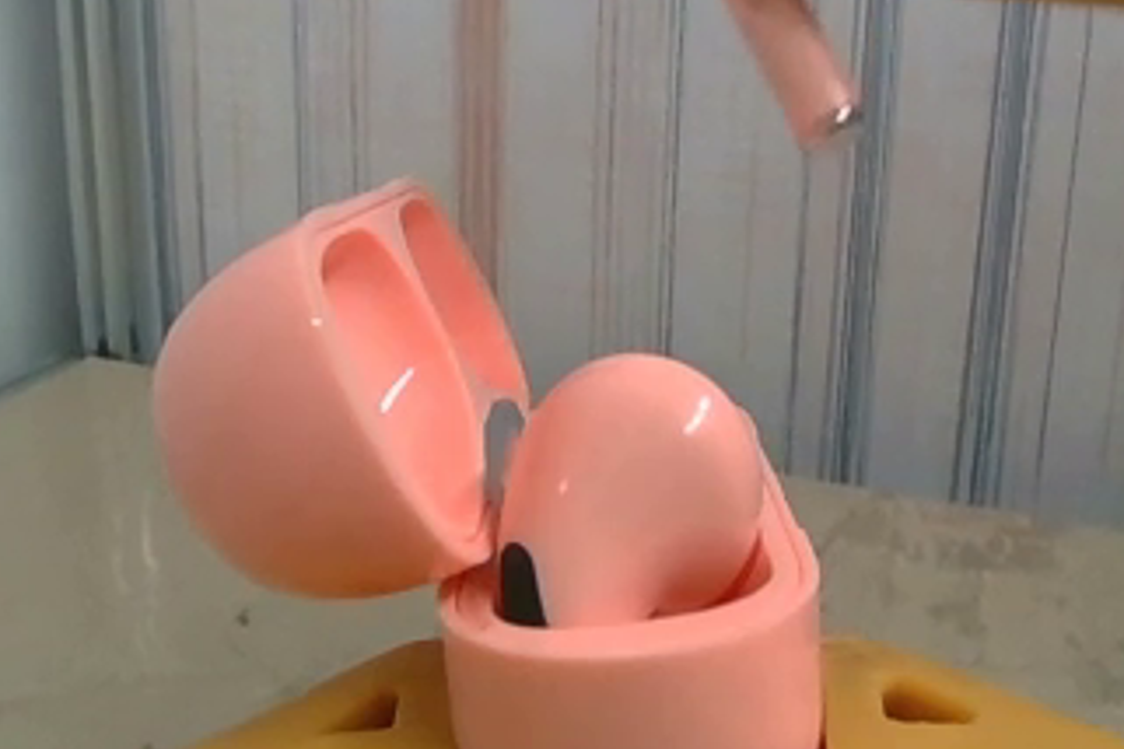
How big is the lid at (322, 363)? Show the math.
Actual span ~ 2.1 cm
Edges: (273, 239), (412, 586)
Apparent span = sqrt((412 - 273)**2 + (586 - 239)**2) = 374 px
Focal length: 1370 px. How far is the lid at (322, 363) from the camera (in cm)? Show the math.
Depth = focal length * actual span / apparent span = 1370 * 2.1 / 374 = 7.7 cm
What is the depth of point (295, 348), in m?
0.071
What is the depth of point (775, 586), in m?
0.073
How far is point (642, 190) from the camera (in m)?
0.776
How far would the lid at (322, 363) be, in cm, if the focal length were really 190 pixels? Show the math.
Depth = focal length * actual span / apparent span = 190 * 2.1 / 374 = 1.1 cm
